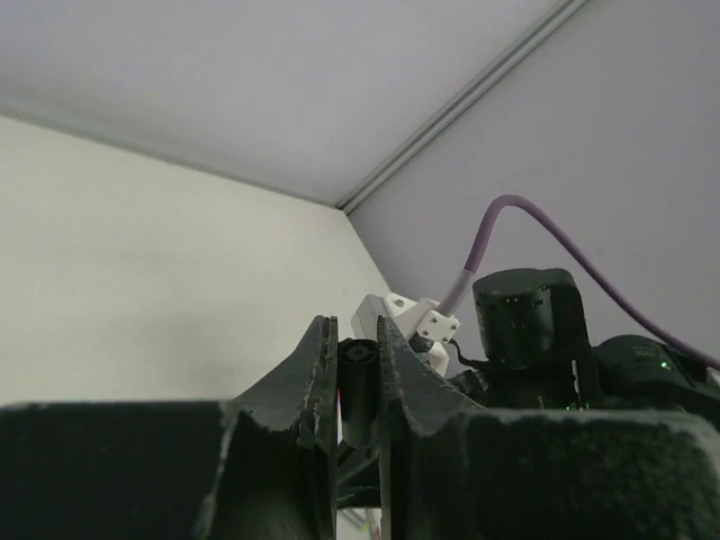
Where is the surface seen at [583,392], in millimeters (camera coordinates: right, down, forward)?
(146, 77, 288)

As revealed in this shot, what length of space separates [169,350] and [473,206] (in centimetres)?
59.0

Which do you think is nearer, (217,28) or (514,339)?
(514,339)

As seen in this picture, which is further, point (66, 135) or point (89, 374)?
point (66, 135)

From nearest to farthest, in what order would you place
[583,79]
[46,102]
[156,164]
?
[46,102]
[156,164]
[583,79]

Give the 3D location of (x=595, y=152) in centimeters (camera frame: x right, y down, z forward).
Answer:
(37.8, -19.6, 70.4)

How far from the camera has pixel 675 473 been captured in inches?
1.19

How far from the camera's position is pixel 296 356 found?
10.5cm

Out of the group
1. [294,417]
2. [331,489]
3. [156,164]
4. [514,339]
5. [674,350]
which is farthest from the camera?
[156,164]

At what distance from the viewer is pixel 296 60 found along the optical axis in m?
0.579

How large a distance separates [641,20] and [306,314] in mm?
683

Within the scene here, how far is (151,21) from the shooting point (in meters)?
0.450

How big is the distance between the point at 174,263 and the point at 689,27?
78.9cm

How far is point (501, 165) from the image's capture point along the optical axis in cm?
78.3

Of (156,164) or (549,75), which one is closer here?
(156,164)

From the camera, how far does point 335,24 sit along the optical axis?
1.841ft

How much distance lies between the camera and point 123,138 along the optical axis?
1.794 ft

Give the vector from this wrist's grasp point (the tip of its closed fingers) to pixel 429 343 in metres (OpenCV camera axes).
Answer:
(0.039, 0.021, 0.100)

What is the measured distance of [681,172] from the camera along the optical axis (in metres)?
0.642

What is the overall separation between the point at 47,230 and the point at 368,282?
0.506 m

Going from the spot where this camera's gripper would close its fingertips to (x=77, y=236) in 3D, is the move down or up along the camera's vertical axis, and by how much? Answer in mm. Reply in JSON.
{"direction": "up", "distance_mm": 52}

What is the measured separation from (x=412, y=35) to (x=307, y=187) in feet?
1.050

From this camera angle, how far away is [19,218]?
369mm

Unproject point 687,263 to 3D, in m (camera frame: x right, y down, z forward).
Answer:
(0.477, -0.015, 0.635)

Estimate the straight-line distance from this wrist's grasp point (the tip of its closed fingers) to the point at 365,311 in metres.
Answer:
0.130

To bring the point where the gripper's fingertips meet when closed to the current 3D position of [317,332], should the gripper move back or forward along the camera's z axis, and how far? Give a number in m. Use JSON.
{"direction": "back", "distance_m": 0.025}

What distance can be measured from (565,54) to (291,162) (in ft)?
1.621
